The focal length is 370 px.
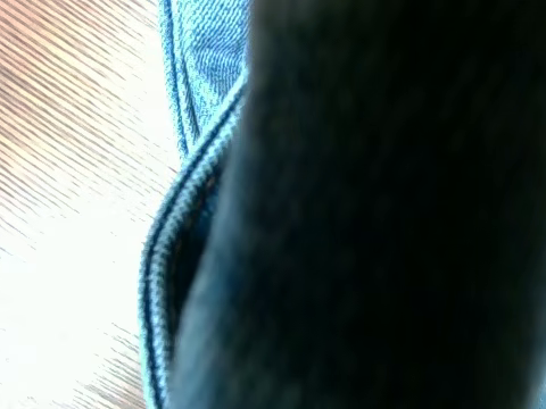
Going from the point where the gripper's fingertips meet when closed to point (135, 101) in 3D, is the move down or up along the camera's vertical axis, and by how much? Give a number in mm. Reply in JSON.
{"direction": "up", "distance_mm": 72}

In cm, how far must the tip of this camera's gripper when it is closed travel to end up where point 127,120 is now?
9.7

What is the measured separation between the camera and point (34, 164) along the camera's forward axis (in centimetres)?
14.3

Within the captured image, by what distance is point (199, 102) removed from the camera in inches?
5.22

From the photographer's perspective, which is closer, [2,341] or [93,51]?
[93,51]

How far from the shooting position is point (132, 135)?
14.0 centimetres

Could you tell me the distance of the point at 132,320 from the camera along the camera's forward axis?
0.500ft

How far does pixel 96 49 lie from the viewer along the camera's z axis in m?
0.135

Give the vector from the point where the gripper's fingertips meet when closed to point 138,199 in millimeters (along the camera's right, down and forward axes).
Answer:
(-55, -36, 49)

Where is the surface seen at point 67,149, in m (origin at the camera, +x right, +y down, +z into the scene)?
(-0.077, -0.021, 0.142)

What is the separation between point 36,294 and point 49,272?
1.1cm

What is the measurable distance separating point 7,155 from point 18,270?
0.046 m

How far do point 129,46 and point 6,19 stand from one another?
0.143 feet

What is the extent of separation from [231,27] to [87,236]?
0.096 m

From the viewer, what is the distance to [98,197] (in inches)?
5.68

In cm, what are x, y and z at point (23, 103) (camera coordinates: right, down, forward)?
(-9.2, -3.7, 13.9)

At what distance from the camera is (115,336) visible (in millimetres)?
154

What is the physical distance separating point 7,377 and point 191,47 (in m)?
0.156

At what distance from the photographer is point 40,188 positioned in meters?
0.145

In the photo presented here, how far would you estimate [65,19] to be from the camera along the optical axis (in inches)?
5.26

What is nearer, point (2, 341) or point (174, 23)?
point (174, 23)

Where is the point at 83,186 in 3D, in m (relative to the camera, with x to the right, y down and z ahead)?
(-0.072, -0.007, 0.144)

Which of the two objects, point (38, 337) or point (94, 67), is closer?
point (94, 67)

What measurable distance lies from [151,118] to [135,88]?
1.2 cm
